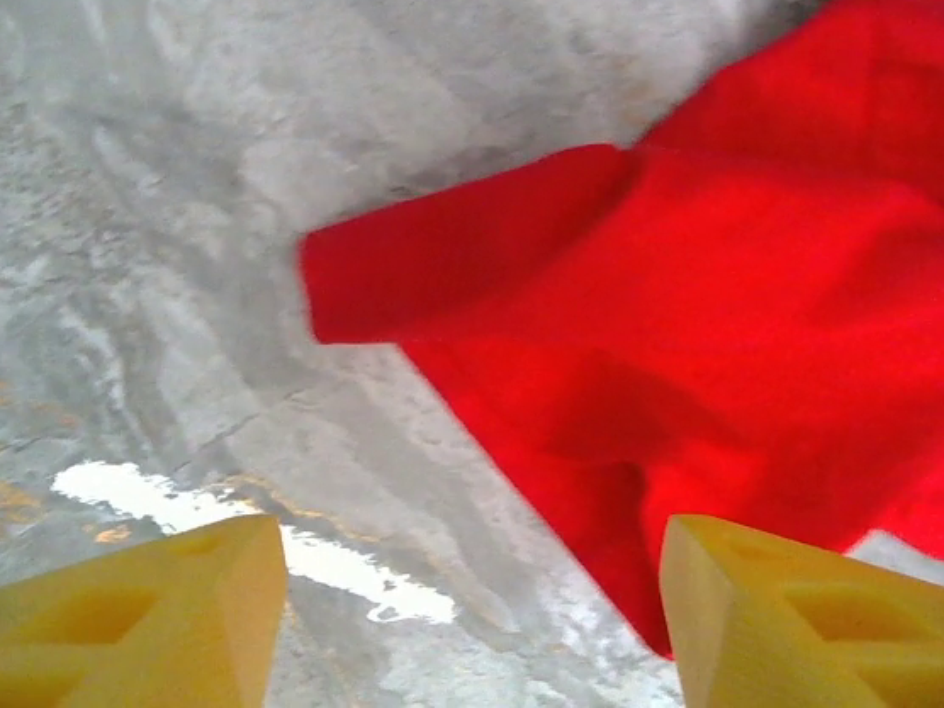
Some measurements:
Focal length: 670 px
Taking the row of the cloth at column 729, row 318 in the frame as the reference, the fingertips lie below it.
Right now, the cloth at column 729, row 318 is 11.6 centimeters from the gripper tips.
